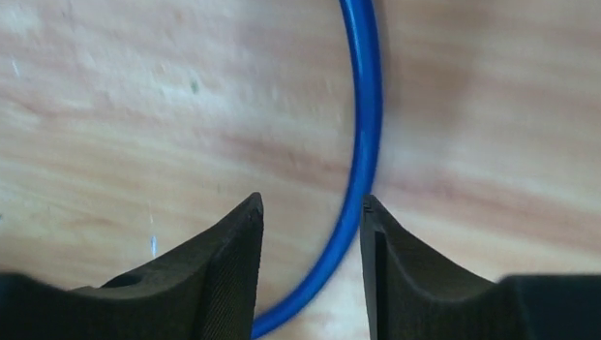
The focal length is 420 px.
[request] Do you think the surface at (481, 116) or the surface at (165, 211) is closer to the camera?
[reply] The surface at (481, 116).
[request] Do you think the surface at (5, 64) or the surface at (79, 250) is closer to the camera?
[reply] The surface at (5, 64).
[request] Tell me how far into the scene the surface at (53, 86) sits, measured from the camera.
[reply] About 20.8cm.
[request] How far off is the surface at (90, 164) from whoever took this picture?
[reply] About 22.7cm.
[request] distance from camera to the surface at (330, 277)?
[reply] About 22.9cm.
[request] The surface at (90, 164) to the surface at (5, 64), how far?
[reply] About 6.1cm.
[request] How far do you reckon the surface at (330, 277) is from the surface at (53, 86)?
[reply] About 17.0cm.
